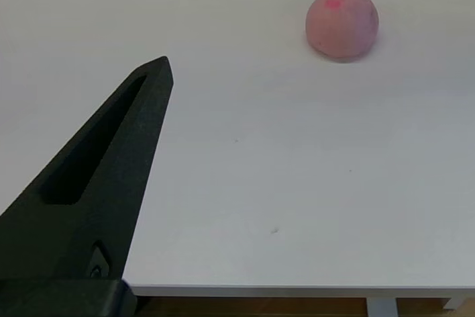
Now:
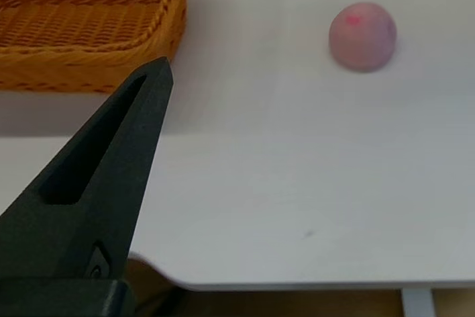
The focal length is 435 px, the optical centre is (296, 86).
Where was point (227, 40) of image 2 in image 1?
[195, 24]
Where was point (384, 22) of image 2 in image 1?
[367, 8]
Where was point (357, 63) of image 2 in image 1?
[337, 51]
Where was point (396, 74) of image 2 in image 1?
[377, 66]
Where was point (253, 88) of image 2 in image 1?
[220, 74]
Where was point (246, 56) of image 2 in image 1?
[215, 41]
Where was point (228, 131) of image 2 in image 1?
[188, 117]
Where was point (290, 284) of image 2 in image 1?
[250, 290]
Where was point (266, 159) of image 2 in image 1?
[230, 148]
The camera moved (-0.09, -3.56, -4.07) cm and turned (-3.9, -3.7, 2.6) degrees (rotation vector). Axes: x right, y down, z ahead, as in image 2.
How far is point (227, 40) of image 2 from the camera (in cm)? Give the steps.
Match in image 1: (195, 24)
Lens distortion: small
Corrected for the turn = (195, 24) rotated by (3.9, 3.7, -2.6) degrees = (220, -2)
Disparity in y = -2 − 40 = -42 px
Pixels from centre = -2 − 86 = -88 px
Depth = (focal length × move down − pixels from centre × move ahead) ÷ disparity = (435 × (-3.56) − (-88) × (-4.07)) ÷ (-42) = (-1548.6 − 358.16) ÷ (-42) = -1906.76 ÷ (-42) = 45.4 cm
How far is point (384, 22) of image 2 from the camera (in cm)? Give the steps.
Match in image 1: (367, 8)
Lens distortion: small
Corrected for the turn = (367, 8) rotated by (3.9, 3.7, -2.6) degrees = (393, -28)
Disparity in y = -28 − 22 = -50 px
Pixels from centre = -28 − 86 = -114 px
Depth = (focal length × move down − pixels from centre × move ahead) ÷ disparity = (435 × (-3.56) − (-114) × (-4.07)) ÷ (-50) = (-1548.6 − 463.98) ÷ (-50) = -2012.58 ÷ (-50) = 40.3 cm
